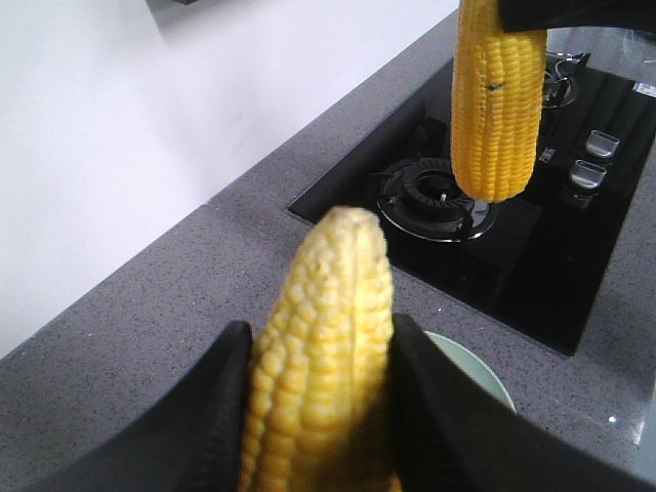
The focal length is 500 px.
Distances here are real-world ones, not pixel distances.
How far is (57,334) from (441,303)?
43.6cm

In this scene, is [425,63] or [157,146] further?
[425,63]

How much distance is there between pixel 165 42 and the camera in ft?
1.825

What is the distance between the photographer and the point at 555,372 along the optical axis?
54.5cm

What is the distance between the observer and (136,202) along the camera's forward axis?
24.08 inches

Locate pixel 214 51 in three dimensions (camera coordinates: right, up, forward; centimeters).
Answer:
(-12.4, 21.1, 62.2)

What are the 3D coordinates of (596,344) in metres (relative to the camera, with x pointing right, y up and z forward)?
(0.313, -0.136, 0.571)

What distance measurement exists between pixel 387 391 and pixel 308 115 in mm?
794

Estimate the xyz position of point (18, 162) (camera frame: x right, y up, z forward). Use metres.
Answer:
(-0.274, 0.057, 0.471)

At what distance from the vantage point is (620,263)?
655mm

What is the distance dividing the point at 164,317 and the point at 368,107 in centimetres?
52.1

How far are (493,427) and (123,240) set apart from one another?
0.602 m

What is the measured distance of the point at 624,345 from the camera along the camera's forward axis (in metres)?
0.571

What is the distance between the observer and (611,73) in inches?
39.61

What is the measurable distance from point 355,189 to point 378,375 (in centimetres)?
65.9

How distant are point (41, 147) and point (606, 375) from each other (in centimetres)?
61.9

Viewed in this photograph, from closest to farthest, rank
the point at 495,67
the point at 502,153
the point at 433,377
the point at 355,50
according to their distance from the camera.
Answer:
the point at 433,377 < the point at 495,67 < the point at 502,153 < the point at 355,50

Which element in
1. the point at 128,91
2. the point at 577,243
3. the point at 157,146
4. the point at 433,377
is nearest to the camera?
the point at 433,377

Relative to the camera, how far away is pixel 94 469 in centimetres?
6.7

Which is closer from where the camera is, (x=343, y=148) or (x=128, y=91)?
(x=128, y=91)

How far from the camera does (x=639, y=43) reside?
110.8cm

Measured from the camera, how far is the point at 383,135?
83.8 centimetres

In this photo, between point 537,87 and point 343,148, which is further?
point 343,148
